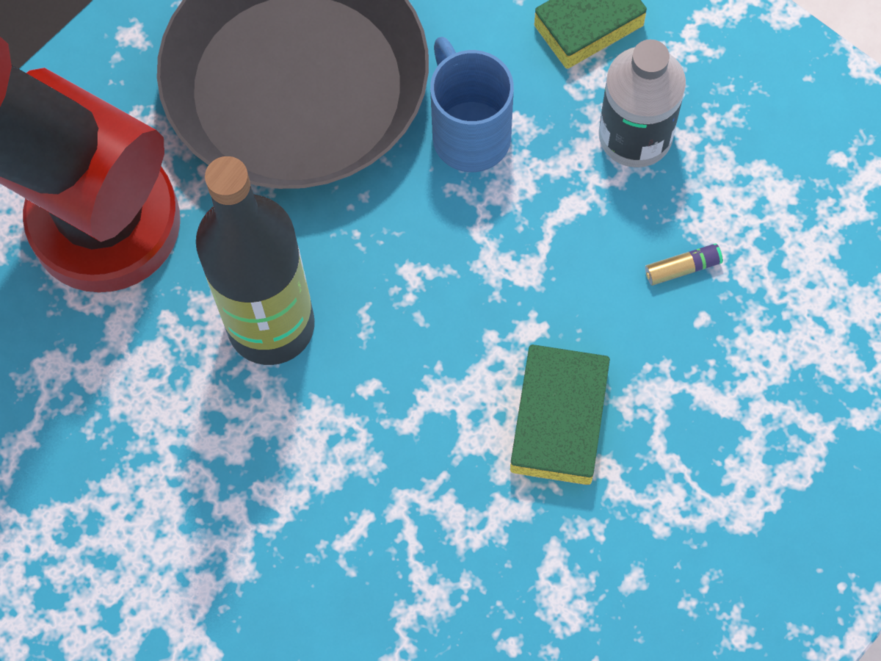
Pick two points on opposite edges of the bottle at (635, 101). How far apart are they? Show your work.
Actual size ≈ 6.5 cm
Endpoints: (604, 94), (679, 111)
Size in the image = √((679 - 604)² + (111 - 94)²) = 77 px
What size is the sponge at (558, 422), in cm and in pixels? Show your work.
Actual size ≈ 10.9 cm
Endpoints: (550, 478), (570, 350)
Size in the image = √((570 - 550)² + (478 - 350)²) = 130 px
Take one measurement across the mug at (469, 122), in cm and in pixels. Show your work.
Actual size ≈ 11.1 cm
Endpoints: (467, 172), (473, 50)
Size in the image = √((473 - 467)² + (172 - 50)²) = 122 px
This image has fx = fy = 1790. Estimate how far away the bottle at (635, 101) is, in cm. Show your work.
Depth = focal length × actual size / size in the image = 1790 × 6.5 / 77 = 151.1 cm
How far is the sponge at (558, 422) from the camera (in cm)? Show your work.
Depth = focal length × actual size / size in the image = 1790 × 10.9 / 130 = 150.1 cm
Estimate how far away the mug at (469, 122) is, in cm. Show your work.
Depth = focal length × actual size / size in the image = 1790 × 11.1 / 122 = 162.9 cm
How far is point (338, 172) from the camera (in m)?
1.577
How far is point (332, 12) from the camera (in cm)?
164.1
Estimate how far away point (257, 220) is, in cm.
131.8
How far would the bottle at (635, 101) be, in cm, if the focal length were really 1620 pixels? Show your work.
Depth = focal length × actual size / size in the image = 1620 × 6.5 / 77 = 136.8 cm
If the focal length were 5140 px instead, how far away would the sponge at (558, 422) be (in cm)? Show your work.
Depth = focal length × actual size / size in the image = 5140 × 10.9 / 130 = 431.0 cm
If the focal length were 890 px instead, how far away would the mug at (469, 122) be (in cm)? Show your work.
Depth = focal length × actual size / size in the image = 890 × 11.1 / 122 = 81.0 cm
